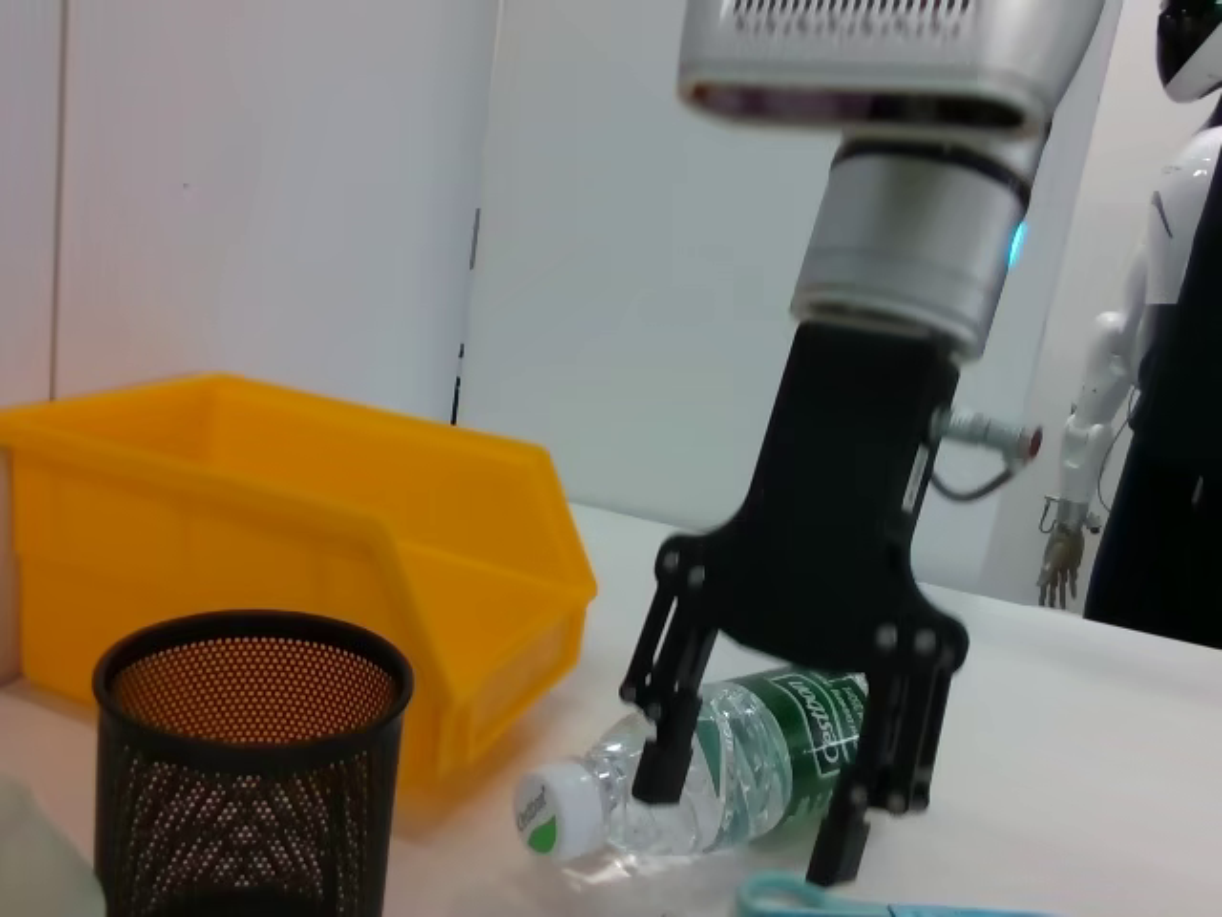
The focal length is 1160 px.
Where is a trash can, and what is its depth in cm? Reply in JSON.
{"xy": [252, 725], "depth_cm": 35.7}
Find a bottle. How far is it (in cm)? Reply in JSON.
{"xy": [774, 744], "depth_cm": 43.5}
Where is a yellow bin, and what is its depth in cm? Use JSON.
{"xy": [176, 497], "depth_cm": 43.6}
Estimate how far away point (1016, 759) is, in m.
0.56
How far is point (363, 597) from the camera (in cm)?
41.3
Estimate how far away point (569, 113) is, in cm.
82.3
